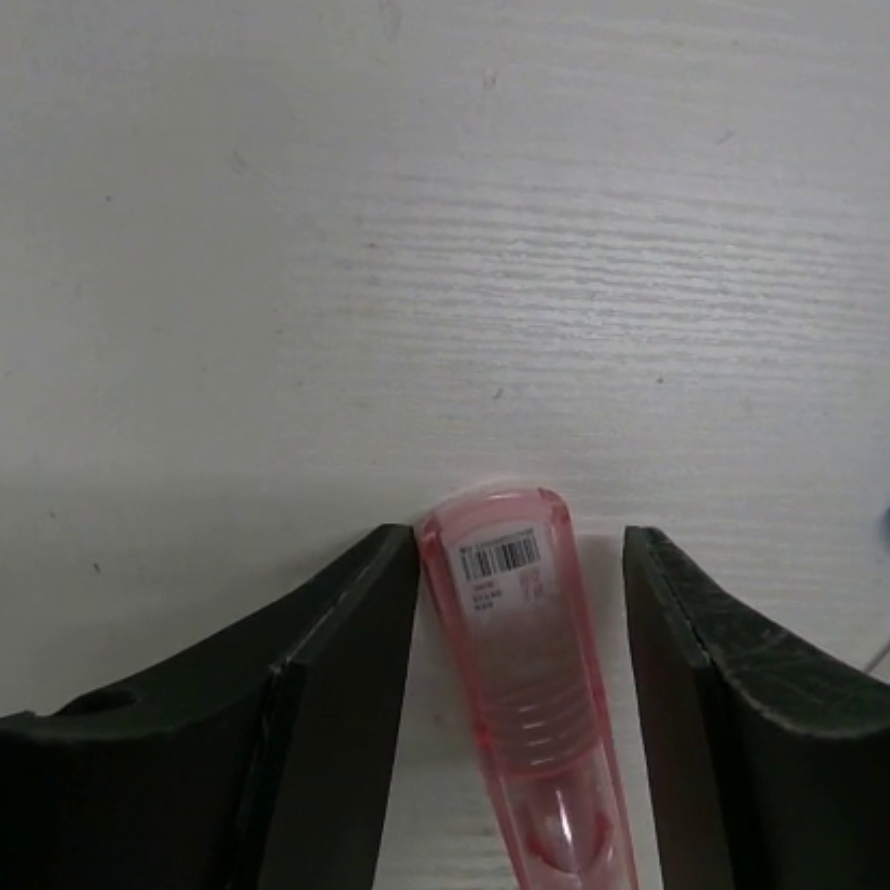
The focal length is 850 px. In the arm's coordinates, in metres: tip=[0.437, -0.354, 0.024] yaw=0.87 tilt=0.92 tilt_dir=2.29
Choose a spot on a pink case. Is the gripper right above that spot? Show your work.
Pink case: at (503, 567)
Going straight down, the gripper lands at: (516, 541)
Gap right in the picture ≈ -0.003 m
Gap up in the picture ≈ -0.004 m
Picture right, in the arm's axes = (cos(yaw), sin(yaw)) = (cos(0.87), sin(0.87)) = (0.645, 0.764)
Picture up, in the arm's axes = (-sin(yaw), cos(yaw)) = (-0.764, 0.645)
Move = gap right × picture right + gap up × picture up = -0.003 × (0.645, 0.764) + (-0.004) × (-0.764, 0.645) = (0.001, -0.005) m
Goal = tip + move = (0.437, -0.354) + (0.001, -0.005) = (0.438, -0.359) m
Distance to move = √(0.001² + (-0.005)²) = 0.005 m
Lined up (within 0.02 m)? 0.005 < 0.02, so yes
